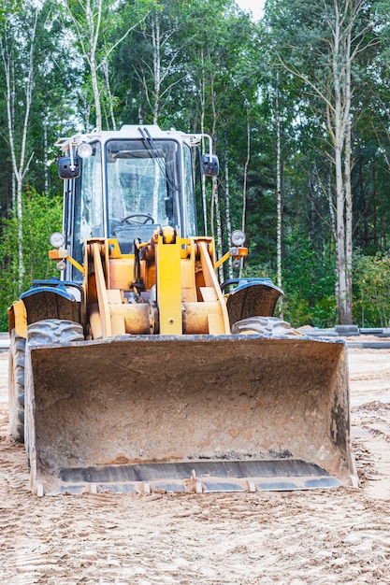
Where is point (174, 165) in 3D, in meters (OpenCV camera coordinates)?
(-0.18, -1.14, 7.54)

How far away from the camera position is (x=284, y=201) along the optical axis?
147 feet

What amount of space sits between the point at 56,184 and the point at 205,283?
35.1m

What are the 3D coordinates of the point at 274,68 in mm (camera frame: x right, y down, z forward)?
(3215, -9058, 34000)

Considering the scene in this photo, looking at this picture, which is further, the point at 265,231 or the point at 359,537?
the point at 265,231

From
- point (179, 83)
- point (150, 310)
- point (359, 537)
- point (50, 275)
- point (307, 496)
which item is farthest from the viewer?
point (179, 83)

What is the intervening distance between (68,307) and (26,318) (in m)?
0.50

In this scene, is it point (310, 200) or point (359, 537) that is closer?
point (359, 537)

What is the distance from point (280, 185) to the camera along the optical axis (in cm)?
3566

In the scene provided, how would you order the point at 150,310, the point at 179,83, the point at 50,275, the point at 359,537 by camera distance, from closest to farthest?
the point at 359,537 → the point at 150,310 → the point at 50,275 → the point at 179,83

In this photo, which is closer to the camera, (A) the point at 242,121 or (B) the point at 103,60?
(B) the point at 103,60

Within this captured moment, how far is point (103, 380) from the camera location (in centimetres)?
570

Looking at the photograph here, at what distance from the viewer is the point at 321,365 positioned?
5887 millimetres

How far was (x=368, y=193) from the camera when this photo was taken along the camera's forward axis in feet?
140

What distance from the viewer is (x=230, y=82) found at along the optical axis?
3766 cm

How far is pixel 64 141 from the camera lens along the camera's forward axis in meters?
8.31

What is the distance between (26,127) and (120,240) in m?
29.2

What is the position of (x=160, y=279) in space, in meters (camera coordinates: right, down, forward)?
(-0.25, -0.09, 6.07)

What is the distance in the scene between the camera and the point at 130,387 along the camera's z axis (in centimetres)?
575

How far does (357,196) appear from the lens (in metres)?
42.8

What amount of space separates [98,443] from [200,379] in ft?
2.69

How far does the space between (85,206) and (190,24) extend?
2964cm

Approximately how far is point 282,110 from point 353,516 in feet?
114
